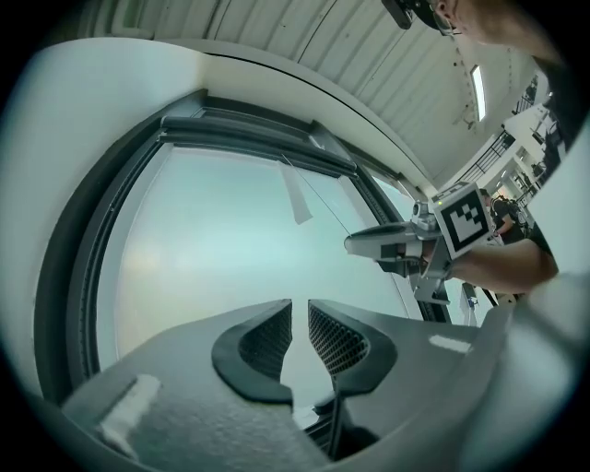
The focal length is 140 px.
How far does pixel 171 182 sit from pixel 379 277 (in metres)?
0.67

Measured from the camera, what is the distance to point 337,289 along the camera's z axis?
1.051 feet

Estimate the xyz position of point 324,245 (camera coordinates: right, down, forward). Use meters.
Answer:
(0.077, 0.039, 0.381)

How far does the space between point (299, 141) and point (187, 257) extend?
528 millimetres

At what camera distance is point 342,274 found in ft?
1.16

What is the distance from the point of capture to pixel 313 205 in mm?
459

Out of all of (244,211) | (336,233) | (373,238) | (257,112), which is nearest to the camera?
(373,238)

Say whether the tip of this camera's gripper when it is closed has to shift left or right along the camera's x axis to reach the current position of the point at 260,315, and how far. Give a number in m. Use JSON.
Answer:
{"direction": "left", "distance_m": 0.030}

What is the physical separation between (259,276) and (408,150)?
8.066 feet

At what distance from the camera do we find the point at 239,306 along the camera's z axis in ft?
0.71

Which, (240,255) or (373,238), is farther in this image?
(240,255)

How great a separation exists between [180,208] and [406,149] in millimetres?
2453

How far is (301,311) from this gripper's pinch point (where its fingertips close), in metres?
0.18

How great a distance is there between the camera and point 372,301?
1.129 ft

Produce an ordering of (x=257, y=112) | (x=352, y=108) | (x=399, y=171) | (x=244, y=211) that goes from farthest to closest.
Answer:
(x=399, y=171)
(x=352, y=108)
(x=257, y=112)
(x=244, y=211)

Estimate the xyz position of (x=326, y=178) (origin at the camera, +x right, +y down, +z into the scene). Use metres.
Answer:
(0.139, -0.250, 0.620)

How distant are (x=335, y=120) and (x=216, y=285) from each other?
1431 mm

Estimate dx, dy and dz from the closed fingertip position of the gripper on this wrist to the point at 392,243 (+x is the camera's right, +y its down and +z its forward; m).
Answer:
(0.105, -0.039, 0.037)

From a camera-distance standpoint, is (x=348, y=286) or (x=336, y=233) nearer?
(x=348, y=286)

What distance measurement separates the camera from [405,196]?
1322 millimetres

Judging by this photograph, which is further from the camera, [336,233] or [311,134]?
[311,134]

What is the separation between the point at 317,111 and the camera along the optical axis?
0.93 m

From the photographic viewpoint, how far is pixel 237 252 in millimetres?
269

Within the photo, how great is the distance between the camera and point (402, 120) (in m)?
1.29

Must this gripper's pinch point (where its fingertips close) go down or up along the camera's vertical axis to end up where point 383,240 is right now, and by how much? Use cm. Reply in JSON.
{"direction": "up", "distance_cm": 4.3}

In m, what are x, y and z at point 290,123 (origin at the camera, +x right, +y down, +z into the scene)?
(-0.050, -0.865, 0.944)

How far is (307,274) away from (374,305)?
229mm
